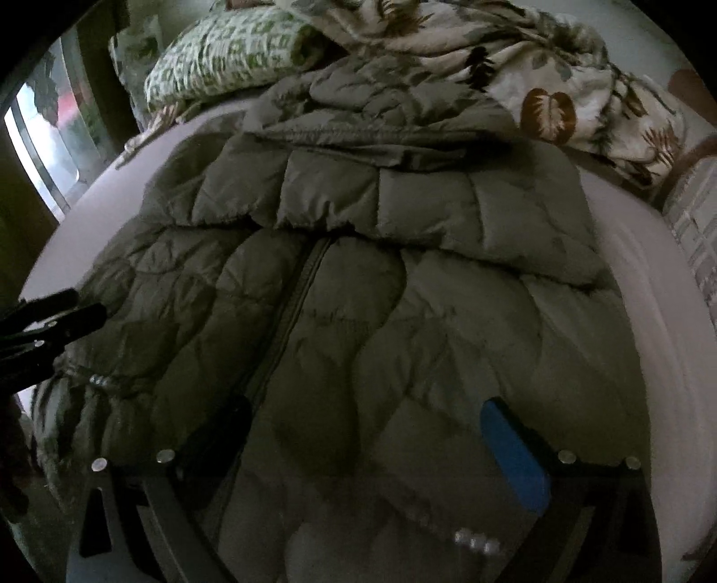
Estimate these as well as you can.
Estimate the true distance between the jacket at pixel (403,314) and the spot at (583,321). (in centimetres)
13.4 cm

